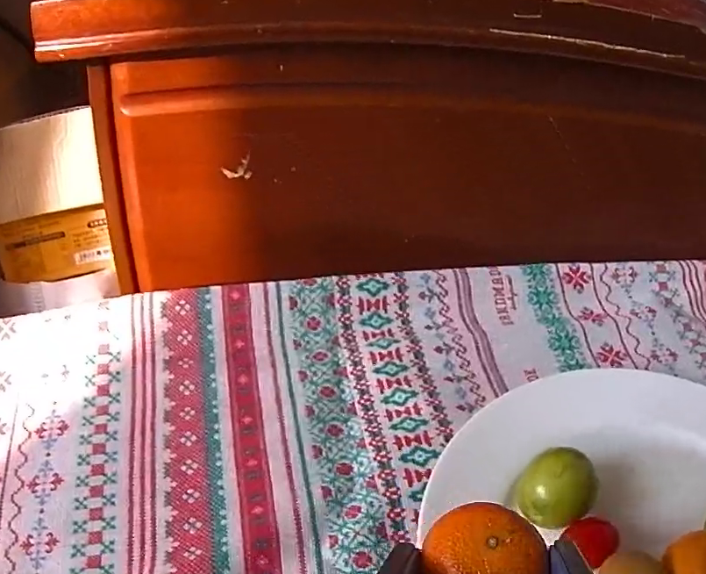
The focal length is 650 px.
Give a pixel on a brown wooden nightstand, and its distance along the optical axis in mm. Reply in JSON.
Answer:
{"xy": [472, 163], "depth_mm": 333}

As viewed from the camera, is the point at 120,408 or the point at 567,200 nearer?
the point at 120,408

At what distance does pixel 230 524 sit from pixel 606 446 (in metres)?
0.17

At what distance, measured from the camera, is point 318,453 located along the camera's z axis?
0.27 metres

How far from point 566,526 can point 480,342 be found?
117mm

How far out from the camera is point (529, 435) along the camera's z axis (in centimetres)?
26.7

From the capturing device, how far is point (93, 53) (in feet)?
0.88

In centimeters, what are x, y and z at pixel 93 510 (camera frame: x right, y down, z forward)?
(-11.0, 8.5, 24.4)

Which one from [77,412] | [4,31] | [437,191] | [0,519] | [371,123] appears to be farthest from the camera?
[4,31]

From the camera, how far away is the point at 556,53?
11.18 inches

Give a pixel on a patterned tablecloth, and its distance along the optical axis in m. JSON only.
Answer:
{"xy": [137, 453], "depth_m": 0.268}

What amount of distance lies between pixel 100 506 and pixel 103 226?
292mm

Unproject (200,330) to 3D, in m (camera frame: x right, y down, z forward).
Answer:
(-0.076, 0.019, 0.319)

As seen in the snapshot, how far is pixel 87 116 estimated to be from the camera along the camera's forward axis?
0.42m

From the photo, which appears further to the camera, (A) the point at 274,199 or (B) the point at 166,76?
(A) the point at 274,199

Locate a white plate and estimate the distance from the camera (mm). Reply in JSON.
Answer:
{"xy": [664, 426], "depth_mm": 274}

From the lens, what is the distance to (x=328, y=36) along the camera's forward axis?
0.905ft

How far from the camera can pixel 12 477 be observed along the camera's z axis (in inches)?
10.06

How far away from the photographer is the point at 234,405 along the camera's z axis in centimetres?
29.1

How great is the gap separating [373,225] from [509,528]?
0.23m

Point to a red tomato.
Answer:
[595,539]
